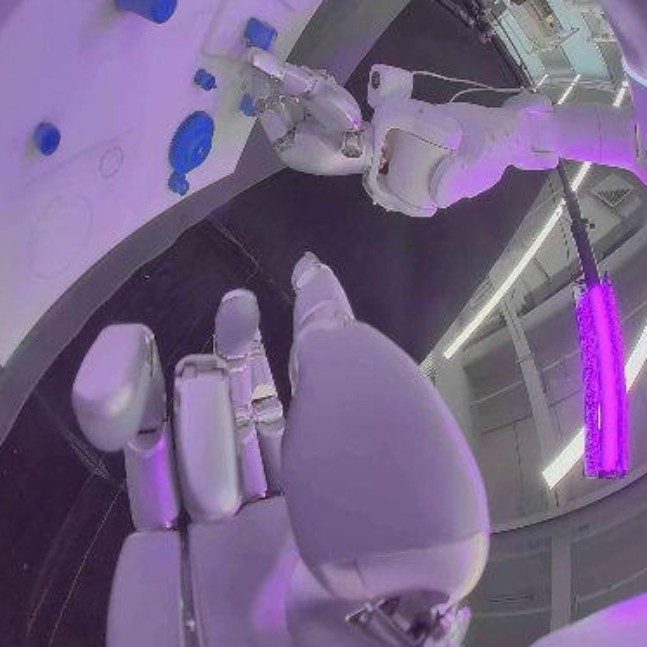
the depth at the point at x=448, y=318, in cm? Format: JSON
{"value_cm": 125.6}
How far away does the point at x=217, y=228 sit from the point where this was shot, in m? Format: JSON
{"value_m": 0.804}
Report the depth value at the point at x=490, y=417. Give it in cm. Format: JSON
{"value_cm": 235.1}
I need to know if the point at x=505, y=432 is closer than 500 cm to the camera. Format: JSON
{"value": true}
